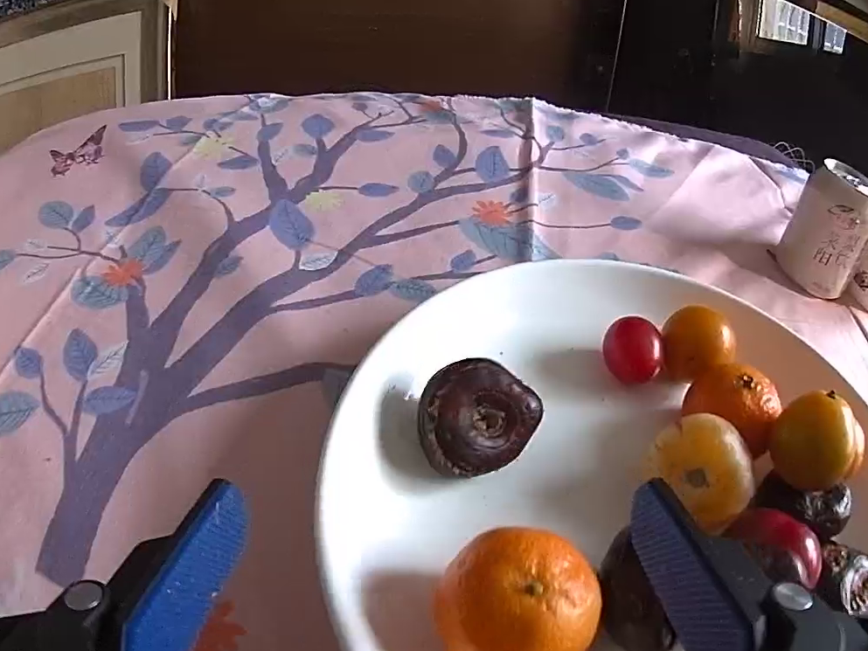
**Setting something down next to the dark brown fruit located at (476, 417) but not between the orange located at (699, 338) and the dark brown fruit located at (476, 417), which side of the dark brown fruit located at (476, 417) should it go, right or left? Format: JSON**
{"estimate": "left"}

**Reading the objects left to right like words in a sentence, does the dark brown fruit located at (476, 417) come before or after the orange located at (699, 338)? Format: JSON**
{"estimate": "before"}

